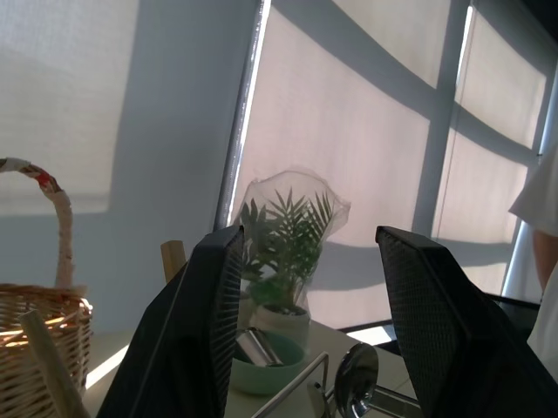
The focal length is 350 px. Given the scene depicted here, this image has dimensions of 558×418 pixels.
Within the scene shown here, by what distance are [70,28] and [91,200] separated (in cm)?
33.6

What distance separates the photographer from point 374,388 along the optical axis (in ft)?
0.776

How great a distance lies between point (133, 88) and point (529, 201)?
38.22 inches

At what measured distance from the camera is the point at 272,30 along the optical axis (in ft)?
3.120

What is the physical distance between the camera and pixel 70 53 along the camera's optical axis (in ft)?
2.173

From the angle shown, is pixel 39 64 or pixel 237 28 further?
pixel 237 28

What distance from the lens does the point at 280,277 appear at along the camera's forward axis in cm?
60.5

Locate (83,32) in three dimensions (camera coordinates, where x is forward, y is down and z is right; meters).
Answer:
(0.671, -0.351, -0.376)

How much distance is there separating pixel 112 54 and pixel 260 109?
391mm

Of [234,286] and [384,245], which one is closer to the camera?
[234,286]

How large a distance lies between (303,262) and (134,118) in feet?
1.607

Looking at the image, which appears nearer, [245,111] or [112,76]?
[112,76]

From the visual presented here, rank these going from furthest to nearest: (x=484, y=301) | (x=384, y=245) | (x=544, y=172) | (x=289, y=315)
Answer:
(x=544, y=172) → (x=289, y=315) → (x=384, y=245) → (x=484, y=301)

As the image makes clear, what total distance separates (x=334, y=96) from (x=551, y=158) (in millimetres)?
606

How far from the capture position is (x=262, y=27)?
3.044ft

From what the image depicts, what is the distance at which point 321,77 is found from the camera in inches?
42.08

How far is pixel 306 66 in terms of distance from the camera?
103.1 cm

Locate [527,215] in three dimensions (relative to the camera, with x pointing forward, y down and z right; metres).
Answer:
(0.848, 0.008, 0.623)

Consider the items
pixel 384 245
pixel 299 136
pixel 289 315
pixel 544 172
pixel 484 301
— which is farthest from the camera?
pixel 299 136

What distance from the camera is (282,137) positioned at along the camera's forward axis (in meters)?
1.020

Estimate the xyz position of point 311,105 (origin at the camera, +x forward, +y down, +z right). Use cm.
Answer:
(106.3, -32.7, 10.8)

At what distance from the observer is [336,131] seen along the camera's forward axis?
1.134m

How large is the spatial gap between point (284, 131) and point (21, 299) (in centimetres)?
76.9
